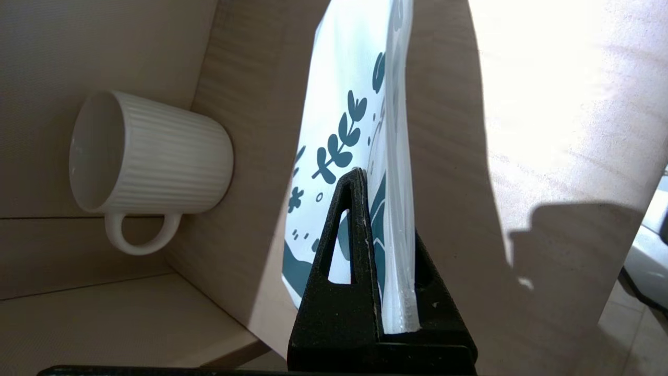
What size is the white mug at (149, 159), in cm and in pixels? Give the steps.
Physical size ≈ 12.3 cm
Edge pixels: (124, 252), (165, 105)
Size in pixels = √((165 - 124)² + (252 - 105)²) = 153 px
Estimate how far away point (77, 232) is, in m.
0.295
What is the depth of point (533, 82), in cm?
17.8
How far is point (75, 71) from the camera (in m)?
0.262
